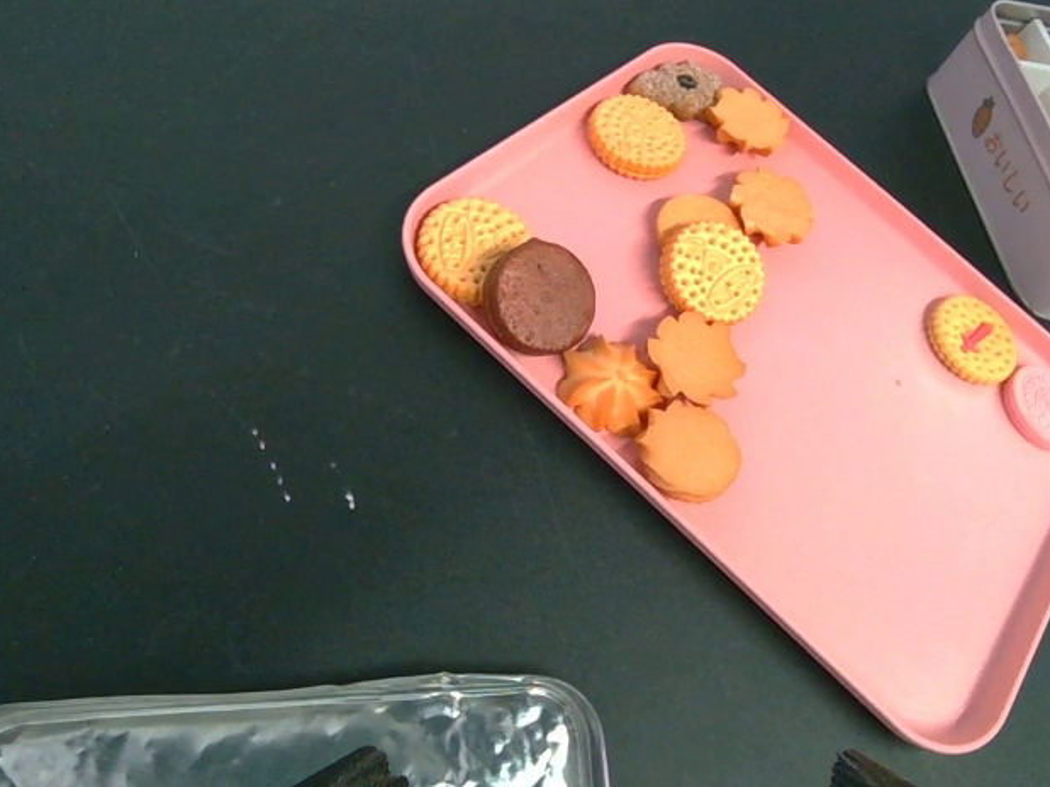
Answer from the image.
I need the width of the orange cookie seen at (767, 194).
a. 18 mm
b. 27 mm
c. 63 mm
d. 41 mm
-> d
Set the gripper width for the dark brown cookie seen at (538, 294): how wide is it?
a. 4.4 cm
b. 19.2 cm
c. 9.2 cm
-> a
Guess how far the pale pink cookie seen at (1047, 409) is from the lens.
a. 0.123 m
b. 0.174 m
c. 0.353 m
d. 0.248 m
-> c
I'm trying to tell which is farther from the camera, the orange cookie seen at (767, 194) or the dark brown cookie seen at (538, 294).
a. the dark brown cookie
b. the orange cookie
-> b
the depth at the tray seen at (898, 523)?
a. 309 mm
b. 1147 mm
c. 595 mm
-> a
